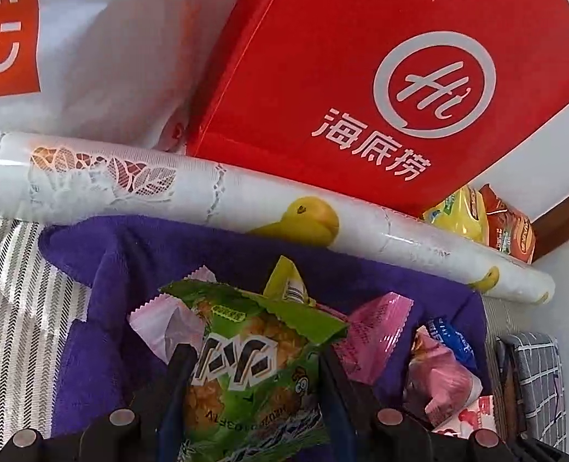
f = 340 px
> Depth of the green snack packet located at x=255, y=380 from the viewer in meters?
0.08 metres
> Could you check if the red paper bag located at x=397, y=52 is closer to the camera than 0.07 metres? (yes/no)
no
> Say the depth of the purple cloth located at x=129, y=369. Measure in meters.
0.14 metres
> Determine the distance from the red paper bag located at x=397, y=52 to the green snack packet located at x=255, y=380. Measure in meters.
0.18 metres
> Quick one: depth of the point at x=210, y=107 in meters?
0.20 metres
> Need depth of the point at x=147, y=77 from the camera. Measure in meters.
0.16 metres
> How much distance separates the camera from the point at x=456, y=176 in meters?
0.26 metres
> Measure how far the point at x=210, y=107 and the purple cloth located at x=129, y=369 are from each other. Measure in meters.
0.16 metres
